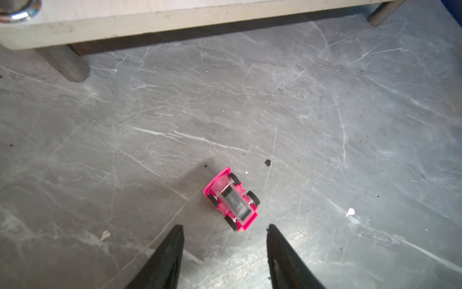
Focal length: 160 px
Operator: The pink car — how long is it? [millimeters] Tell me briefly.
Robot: Maybe 47 mm.
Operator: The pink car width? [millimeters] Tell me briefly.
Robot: About 26 mm across.
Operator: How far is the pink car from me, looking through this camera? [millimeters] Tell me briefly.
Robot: About 133 mm from the camera.
